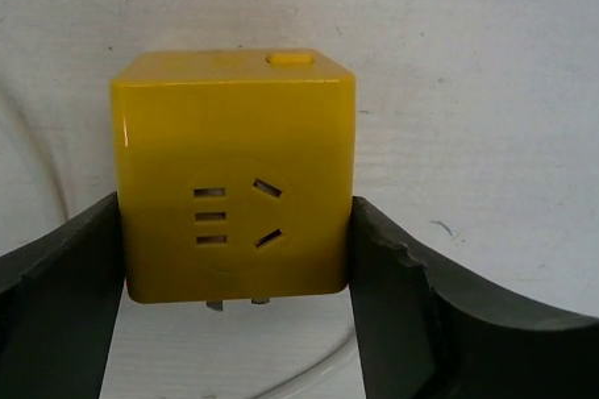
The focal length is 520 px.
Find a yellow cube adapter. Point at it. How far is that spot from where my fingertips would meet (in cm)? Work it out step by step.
Where the fingertips would meet: at (239, 207), depth: about 14.9 cm
Yellow cube adapter: at (231, 181), depth: about 12.3 cm
Ahead = object depth - fingertip depth = 12.3 - 14.9 = -2.6 cm
Right of the fingertips: about -0.1 cm
Down from the fingertips: about -0.9 cm
Total distance = sqrt(ahead^2 + right^2 + down^2) = sqrt((-2.6)^2 + (-0.1)^2 + (-0.9)^2) = 2.8 cm
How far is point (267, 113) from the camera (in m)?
0.120
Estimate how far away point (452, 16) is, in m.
0.177
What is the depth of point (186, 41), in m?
0.172
